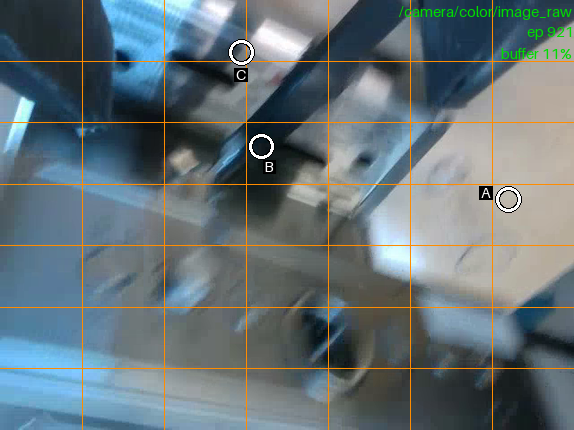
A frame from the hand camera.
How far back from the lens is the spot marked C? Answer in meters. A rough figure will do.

0.42 m

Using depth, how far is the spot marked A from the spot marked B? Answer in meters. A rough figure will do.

0.40 m

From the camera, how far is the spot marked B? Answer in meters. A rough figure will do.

0.34 m

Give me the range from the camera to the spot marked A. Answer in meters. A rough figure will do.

0.64 m

